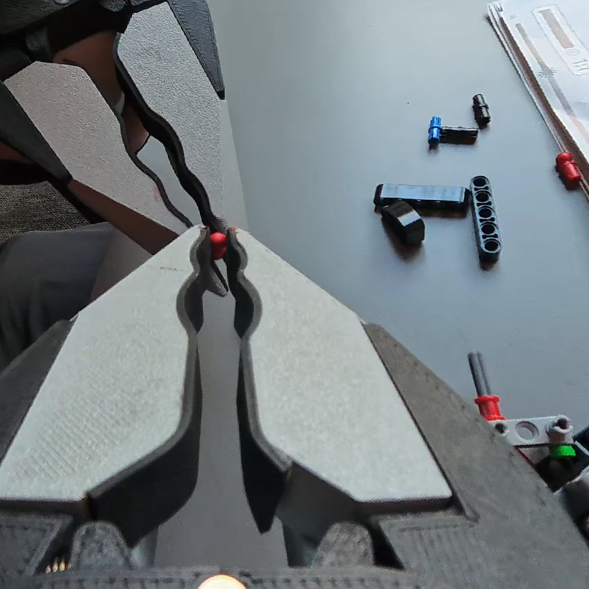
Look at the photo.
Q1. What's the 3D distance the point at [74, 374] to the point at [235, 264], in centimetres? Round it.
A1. about 5 centimetres

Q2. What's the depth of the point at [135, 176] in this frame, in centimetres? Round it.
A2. about 15 centimetres

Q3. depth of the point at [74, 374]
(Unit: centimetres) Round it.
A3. about 8 centimetres

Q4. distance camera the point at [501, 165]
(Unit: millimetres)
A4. about 229 millimetres

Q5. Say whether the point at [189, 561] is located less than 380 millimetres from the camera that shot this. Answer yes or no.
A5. yes

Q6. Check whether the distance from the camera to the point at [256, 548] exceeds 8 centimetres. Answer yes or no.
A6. yes

